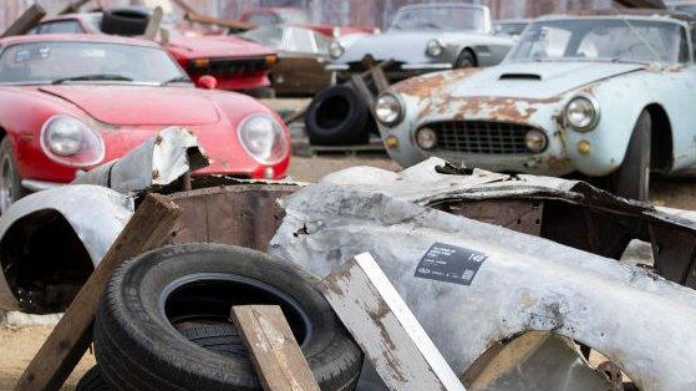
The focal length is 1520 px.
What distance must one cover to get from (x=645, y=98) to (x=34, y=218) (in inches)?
253

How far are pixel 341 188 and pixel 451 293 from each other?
32.3 inches

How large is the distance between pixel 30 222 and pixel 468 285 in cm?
234

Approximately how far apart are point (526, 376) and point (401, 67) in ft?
47.0

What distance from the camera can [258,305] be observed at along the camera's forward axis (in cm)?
473

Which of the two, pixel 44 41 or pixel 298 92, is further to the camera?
pixel 298 92

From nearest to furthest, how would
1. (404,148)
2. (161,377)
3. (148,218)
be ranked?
(161,377)
(148,218)
(404,148)

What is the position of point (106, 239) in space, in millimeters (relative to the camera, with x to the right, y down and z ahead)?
(-924, 169, 5868)

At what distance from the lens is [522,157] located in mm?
11278

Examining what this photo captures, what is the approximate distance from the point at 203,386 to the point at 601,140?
23.6 ft

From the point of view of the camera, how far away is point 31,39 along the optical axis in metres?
11.3

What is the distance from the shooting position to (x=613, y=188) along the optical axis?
11712 mm

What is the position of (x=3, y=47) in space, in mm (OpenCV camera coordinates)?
(-2543, -1090, 11344)

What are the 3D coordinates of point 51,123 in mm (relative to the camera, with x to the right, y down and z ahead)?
(-1874, -454, 9717)

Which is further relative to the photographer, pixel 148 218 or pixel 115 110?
pixel 115 110

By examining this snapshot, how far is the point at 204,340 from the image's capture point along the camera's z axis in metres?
4.78

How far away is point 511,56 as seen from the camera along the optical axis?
1297cm

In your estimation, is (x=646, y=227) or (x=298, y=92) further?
(x=298, y=92)

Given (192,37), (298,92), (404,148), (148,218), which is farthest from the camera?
(298,92)

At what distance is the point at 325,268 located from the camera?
529 cm

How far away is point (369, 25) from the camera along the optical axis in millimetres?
36509

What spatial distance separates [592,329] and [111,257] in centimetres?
179

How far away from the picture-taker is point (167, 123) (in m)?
9.82
